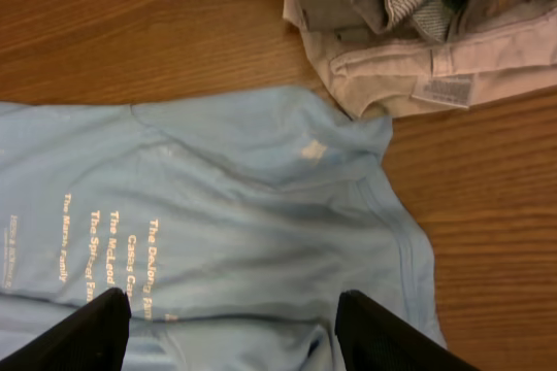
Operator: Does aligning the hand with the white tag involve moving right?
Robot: Yep
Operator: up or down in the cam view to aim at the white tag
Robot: Shift up.
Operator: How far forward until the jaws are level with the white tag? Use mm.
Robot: Something like 164 mm.
